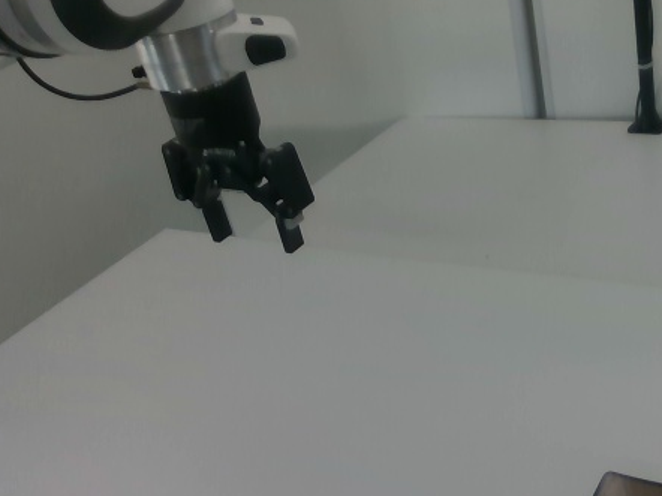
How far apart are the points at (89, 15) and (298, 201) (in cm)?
24.0
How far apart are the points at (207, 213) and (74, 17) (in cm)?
26.9
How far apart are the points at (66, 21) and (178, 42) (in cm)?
10.8
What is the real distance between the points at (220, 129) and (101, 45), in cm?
13.9
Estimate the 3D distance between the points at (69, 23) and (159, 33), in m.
0.105
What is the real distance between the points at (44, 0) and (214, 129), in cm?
17.9
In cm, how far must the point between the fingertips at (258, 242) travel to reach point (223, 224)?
4.5
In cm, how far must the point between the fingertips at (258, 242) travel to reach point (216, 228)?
4.6
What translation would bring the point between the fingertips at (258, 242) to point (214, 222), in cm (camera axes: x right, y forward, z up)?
-4.4, 0.5, 1.9
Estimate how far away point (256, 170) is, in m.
0.815
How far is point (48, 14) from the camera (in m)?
0.639
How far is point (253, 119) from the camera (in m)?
0.805
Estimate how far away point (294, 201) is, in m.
0.812
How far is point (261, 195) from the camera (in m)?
0.820
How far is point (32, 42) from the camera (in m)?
0.676
